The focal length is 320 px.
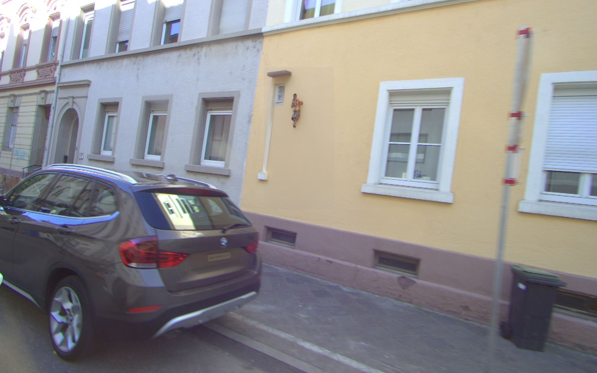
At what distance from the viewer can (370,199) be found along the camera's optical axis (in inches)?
221

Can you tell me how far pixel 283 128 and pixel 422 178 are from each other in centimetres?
306

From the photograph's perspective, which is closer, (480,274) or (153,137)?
(480,274)

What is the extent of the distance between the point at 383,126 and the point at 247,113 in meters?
3.12

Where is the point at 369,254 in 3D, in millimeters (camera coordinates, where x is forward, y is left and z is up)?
(5435, -1229, -1129)

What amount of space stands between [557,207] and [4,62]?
814 inches

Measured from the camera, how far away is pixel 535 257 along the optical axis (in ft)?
14.3

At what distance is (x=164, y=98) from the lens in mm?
8666

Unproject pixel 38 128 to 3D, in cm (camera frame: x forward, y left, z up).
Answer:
(1258, 1031, 221)

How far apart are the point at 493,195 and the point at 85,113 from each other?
468 inches

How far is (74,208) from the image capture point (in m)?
3.40

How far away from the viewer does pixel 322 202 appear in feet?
19.8

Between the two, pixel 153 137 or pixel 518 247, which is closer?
pixel 518 247

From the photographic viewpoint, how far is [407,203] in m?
5.27

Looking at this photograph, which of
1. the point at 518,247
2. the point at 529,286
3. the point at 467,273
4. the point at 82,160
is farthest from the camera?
the point at 82,160

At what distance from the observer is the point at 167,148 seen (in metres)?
8.40

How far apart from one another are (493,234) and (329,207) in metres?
2.67

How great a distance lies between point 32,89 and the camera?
1277cm

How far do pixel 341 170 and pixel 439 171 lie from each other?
1663 mm

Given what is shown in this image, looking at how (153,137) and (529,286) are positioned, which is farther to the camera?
(153,137)

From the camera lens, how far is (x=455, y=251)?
4844 millimetres

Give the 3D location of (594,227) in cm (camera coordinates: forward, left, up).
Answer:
(408, -384, -51)

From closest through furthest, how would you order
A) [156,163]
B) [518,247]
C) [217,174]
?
[518,247], [217,174], [156,163]
